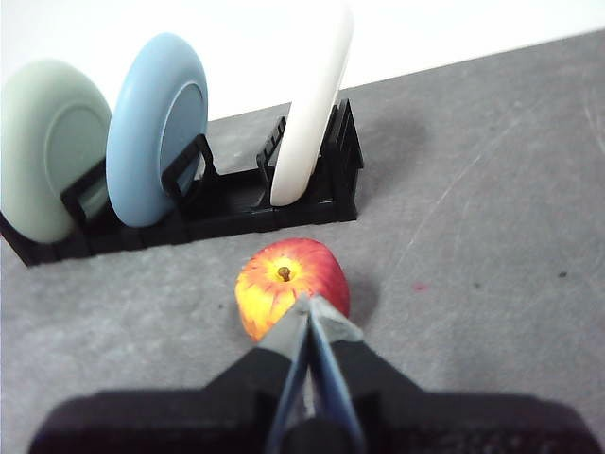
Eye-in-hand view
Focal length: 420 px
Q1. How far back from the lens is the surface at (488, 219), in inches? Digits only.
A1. 13.5

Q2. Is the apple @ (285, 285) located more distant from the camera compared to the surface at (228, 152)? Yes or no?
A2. No.

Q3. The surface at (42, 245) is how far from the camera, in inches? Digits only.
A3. 19.1

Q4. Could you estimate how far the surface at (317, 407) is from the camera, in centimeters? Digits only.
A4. 11.0

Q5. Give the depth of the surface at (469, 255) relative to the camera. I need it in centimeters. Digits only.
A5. 31.5

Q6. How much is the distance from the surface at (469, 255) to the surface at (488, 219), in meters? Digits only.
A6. 0.047

